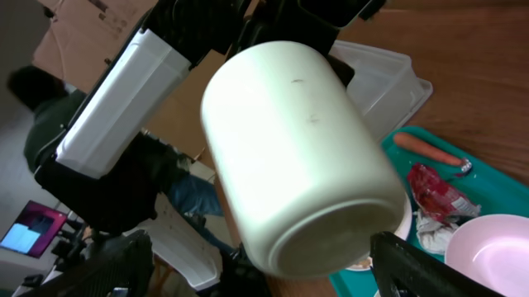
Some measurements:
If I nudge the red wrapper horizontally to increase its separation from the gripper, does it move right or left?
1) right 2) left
1) right
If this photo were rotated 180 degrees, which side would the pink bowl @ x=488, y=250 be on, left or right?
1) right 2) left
2) left
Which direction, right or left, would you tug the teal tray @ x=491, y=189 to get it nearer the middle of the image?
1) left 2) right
1) left
